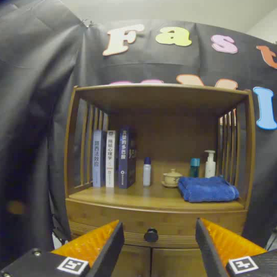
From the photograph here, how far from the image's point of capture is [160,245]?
36.6cm

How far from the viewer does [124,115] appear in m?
0.81

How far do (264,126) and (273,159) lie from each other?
230mm

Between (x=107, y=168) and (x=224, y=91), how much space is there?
1.703 feet

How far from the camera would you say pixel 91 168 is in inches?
24.83

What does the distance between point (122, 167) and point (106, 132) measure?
0.18m

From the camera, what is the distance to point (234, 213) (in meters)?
0.35

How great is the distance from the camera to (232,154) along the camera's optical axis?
0.52 meters

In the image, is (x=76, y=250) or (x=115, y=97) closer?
(x=76, y=250)

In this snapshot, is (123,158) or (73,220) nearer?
(73,220)

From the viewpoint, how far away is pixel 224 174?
0.59 m

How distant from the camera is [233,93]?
1.431ft

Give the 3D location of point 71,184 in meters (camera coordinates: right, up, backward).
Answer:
(-0.216, -0.157, -0.476)

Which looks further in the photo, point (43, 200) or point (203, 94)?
point (43, 200)

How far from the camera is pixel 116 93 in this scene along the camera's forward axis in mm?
533

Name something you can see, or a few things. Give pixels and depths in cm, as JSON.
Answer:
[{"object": "small teacup", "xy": [171, 177], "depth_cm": 63.0}, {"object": "worktop", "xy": [129, 196], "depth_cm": 50.5}, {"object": "dark round knob", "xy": [150, 234], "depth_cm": 34.6}, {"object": "folded blue towel", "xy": [208, 189], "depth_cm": 43.4}]

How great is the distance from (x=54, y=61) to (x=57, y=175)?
0.71 meters

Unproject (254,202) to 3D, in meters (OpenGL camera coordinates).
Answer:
(0.676, -0.417, -0.724)
